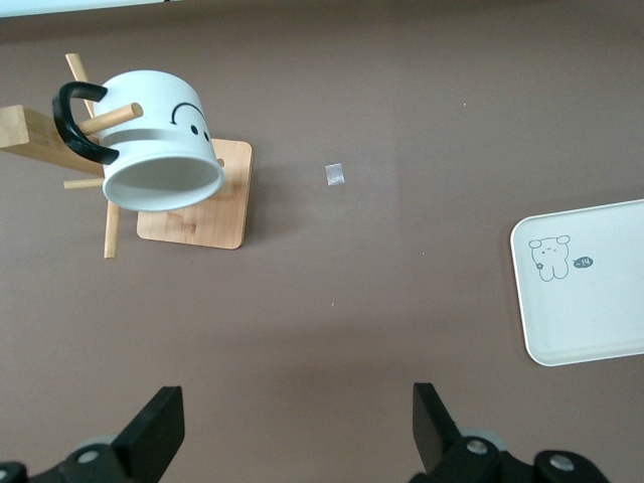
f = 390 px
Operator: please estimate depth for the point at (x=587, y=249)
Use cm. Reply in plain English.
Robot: The camera is separated from the point at (x=587, y=249) by 56.1 cm.
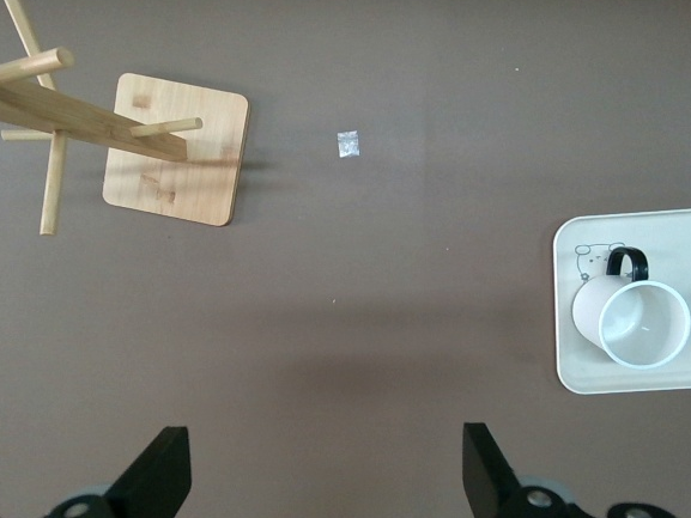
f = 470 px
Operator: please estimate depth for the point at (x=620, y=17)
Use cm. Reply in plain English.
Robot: The camera is separated from the point at (x=620, y=17) by 52.2 cm.
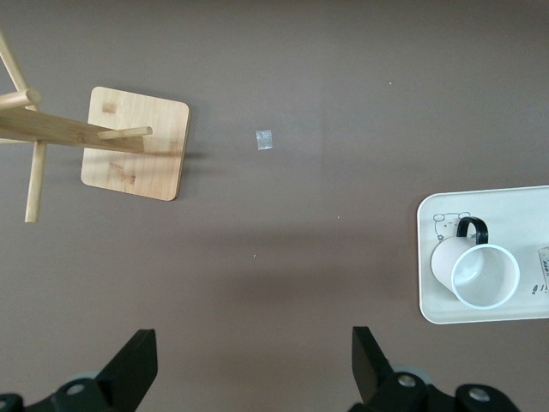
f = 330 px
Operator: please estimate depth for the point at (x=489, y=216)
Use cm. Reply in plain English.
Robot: The camera is separated from the point at (x=489, y=216) by 53.5 cm.
